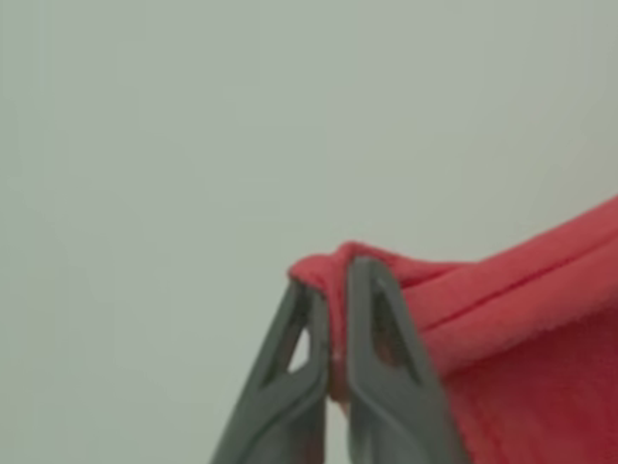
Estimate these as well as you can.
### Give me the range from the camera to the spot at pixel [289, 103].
0.467 m

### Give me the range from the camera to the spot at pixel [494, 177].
0.469 m

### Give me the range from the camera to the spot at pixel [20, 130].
0.456 m

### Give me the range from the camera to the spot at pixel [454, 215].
0.463 m

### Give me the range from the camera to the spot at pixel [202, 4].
0.470 m

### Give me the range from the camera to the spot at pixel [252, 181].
0.461 m

